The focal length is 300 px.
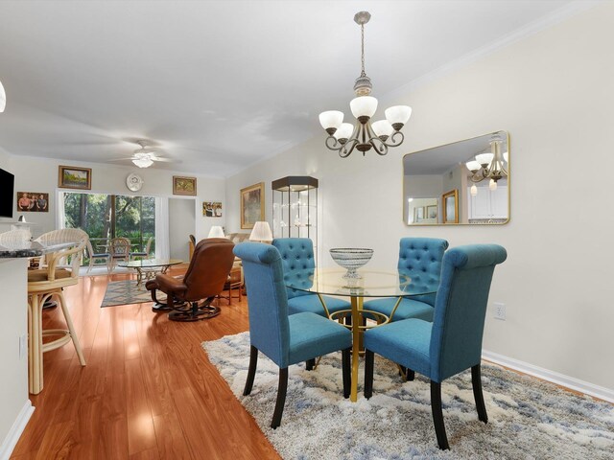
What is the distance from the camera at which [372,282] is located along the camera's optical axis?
207 cm

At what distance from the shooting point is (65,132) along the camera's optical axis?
4.55m

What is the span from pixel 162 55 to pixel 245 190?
442 cm

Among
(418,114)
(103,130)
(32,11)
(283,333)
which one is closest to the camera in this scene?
(283,333)

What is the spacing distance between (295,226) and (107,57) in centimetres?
322

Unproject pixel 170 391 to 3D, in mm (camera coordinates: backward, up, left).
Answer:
(-1990, -1072, 906)

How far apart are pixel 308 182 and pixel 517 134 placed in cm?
260

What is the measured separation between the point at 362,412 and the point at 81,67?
12.0 feet

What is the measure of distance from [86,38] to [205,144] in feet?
9.49

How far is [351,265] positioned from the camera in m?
2.28

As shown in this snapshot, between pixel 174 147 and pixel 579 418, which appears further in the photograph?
pixel 174 147

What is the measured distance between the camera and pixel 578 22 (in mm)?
2027

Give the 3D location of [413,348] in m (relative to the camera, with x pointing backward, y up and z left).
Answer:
(-1.55, -0.61, -0.55)

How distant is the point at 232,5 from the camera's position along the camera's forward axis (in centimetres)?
203

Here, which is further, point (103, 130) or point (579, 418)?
point (103, 130)

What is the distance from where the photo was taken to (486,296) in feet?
5.30

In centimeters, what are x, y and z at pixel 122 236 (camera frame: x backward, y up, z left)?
(-780, -16, 480)

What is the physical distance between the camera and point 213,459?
1410 mm

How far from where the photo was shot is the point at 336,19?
7.07 feet

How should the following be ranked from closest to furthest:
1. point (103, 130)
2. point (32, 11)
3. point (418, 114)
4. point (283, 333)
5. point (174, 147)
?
point (283, 333) → point (32, 11) → point (418, 114) → point (103, 130) → point (174, 147)

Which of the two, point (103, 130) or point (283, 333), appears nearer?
point (283, 333)

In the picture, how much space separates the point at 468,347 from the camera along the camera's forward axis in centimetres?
158

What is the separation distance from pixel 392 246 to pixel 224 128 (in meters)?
3.02
